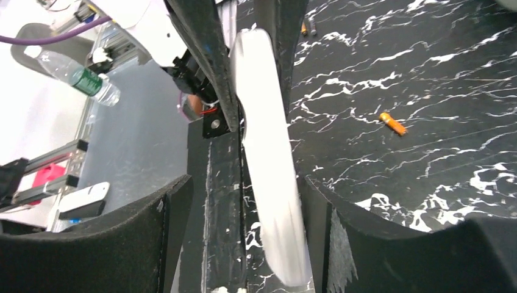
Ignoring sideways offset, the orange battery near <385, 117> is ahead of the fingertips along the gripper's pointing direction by 19.4cm.
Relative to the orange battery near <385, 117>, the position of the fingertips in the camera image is lower.
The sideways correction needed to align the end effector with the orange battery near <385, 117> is 19.3cm to the right.
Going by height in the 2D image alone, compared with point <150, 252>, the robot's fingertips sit higher.
